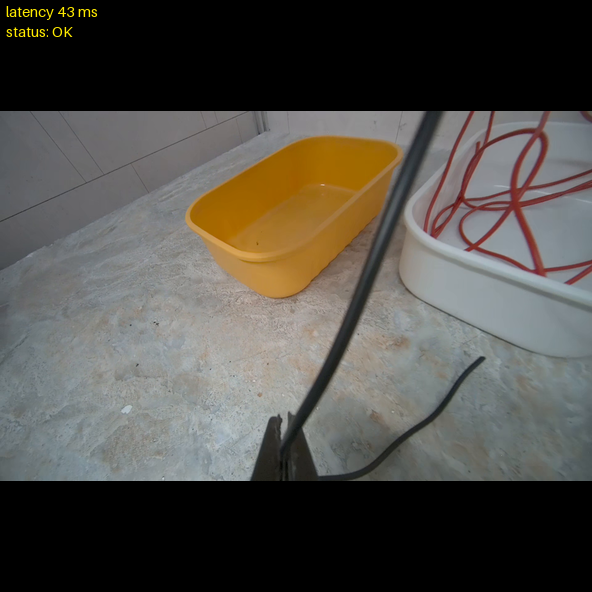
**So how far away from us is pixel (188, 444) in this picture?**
6.1 inches

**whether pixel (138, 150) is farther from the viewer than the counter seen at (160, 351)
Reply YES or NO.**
YES

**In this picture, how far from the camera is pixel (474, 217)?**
9.7 inches

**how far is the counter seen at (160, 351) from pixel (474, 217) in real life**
14.9 inches

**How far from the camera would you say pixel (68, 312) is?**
10.5 inches

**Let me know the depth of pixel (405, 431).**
5.5 inches

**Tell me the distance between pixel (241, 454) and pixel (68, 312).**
11.4 inches

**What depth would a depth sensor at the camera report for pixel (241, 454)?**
5.8 inches

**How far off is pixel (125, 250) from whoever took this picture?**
13.1 inches

